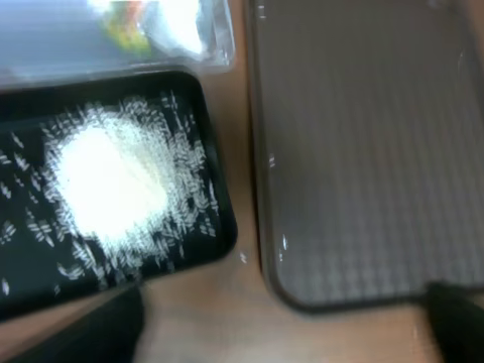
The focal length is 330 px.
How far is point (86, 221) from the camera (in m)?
0.29
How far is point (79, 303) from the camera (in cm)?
27.3
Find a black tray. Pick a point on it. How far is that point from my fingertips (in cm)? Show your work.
Where the fingertips would meet: at (279, 297), depth ≈ 9.5 cm
Black tray: at (16, 262), depth ≈ 27.3 cm
Forward = object depth - fingertip depth = 27.3 - 9.5 = 17.8 cm
Right of the fingertips ≈ -22.3 cm
Down from the fingertips ≈ 3.4 cm
Distance = sqrt(forward^2 + right^2 + down^2) = sqrt(17.8^2 + (-22.3)^2 + 3.4^2) = 28.7 cm
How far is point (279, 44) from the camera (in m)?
0.38
